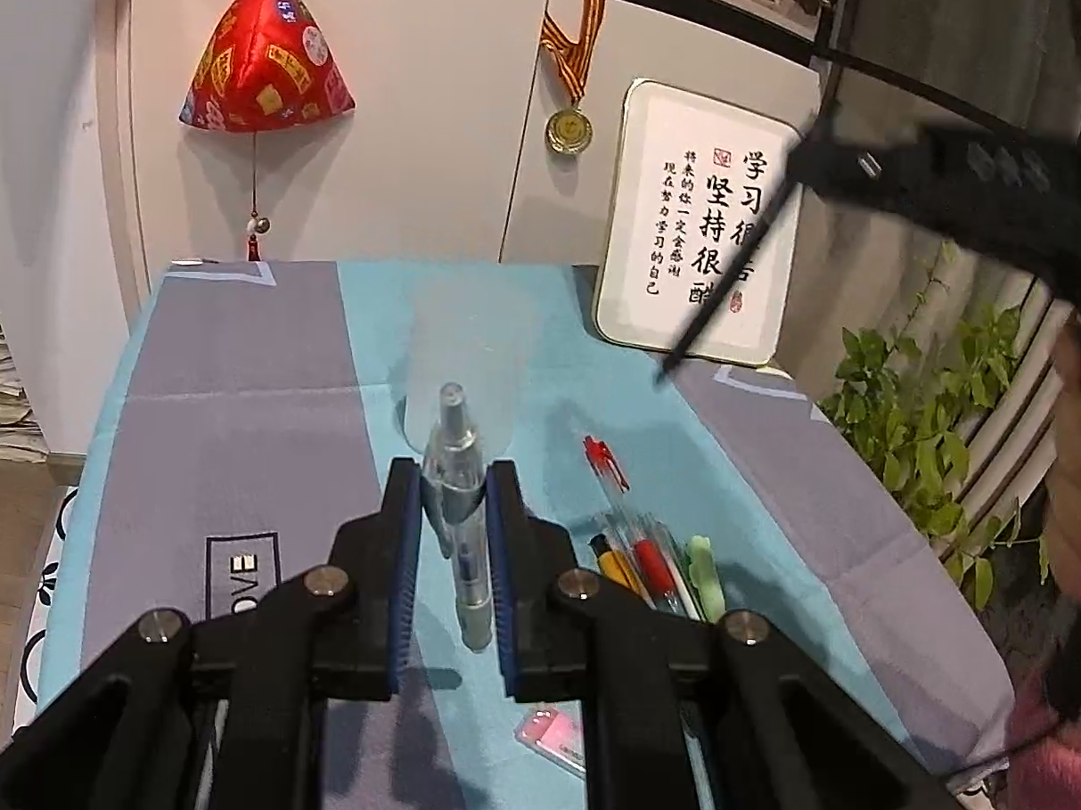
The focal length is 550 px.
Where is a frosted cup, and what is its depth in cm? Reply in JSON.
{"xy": [469, 346], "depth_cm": 27.9}
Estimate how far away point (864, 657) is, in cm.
22.2
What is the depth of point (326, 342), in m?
0.415
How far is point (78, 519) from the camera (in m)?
0.240
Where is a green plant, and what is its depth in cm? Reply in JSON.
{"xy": [895, 405], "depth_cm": 50.6}
